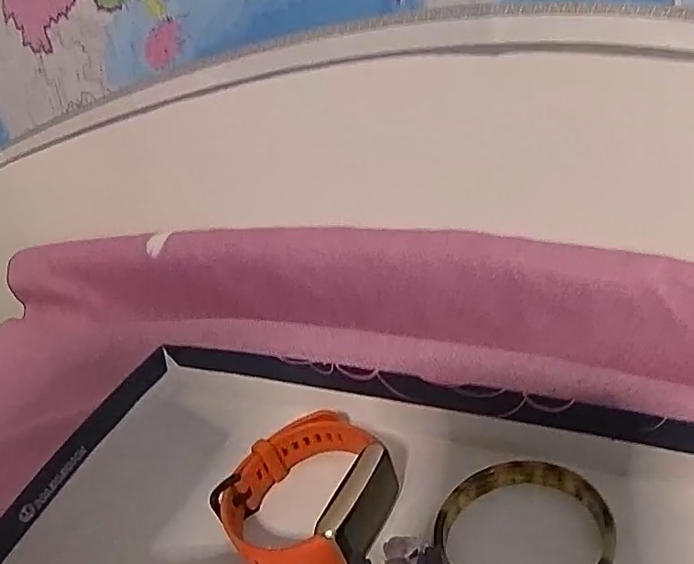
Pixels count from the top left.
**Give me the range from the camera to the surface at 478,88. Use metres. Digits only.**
0.243

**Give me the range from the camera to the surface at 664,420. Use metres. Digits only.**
0.162

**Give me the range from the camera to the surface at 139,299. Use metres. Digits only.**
0.419

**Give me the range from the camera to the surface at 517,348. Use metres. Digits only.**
0.262

